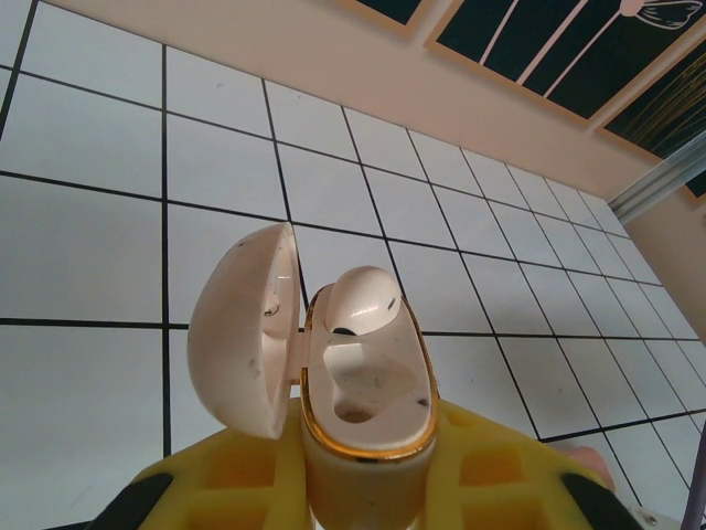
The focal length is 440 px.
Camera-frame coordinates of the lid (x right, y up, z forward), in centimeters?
(-1.5, -0.9, 6.2)
